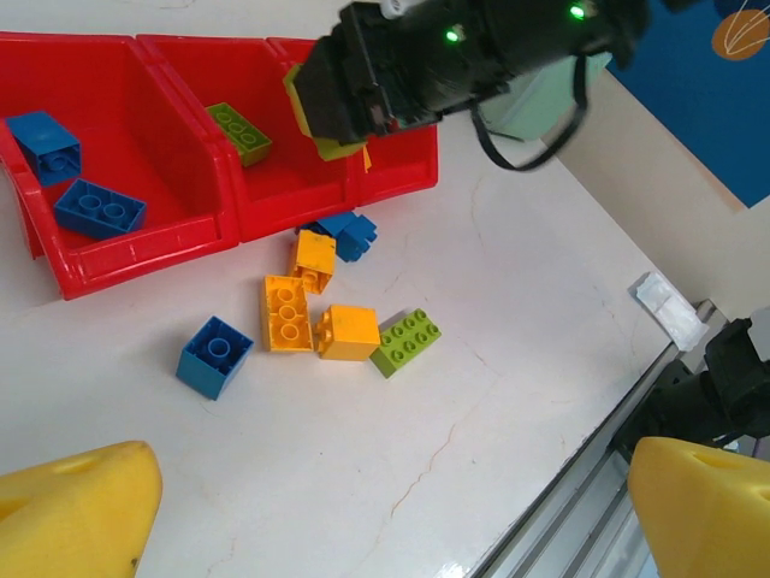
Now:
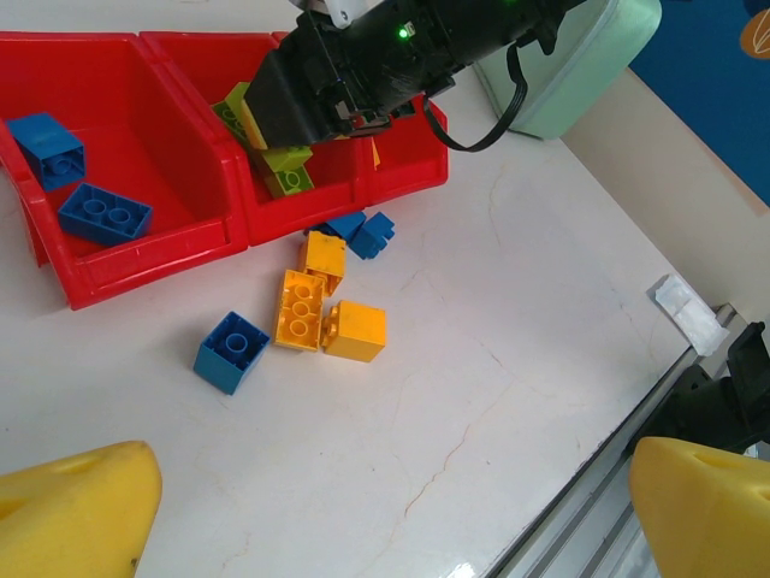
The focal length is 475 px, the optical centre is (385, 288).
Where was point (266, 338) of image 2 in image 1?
[249, 343]
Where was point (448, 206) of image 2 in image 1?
[431, 208]
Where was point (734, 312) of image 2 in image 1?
[714, 307]
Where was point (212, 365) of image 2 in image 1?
[194, 370]
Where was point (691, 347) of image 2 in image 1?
[672, 343]
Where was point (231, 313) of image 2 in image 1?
[213, 318]
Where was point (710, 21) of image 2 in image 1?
[683, 24]
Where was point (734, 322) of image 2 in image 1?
[714, 317]
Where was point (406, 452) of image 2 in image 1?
[391, 453]
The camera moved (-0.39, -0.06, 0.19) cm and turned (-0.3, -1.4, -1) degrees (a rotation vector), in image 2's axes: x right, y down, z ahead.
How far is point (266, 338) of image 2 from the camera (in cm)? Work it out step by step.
Match in image 1: (249, 343)
Lens distortion: small
Without the rotation = (249, 343) rotated by (0.3, 1.4, 1) degrees = (261, 338)
Parallax in x = 261 - 266 = -5 px, too small to triangulate
Estimated depth ≈ 30.4 cm
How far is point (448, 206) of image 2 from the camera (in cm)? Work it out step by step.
Match in image 1: (431, 208)
Lens distortion: small
Without the rotation = (431, 208) rotated by (0.3, 1.4, 1) degrees = (444, 206)
Parallax in x = 444 - 448 = -4 px, too small to triangulate
Estimated depth ≈ 53.3 cm
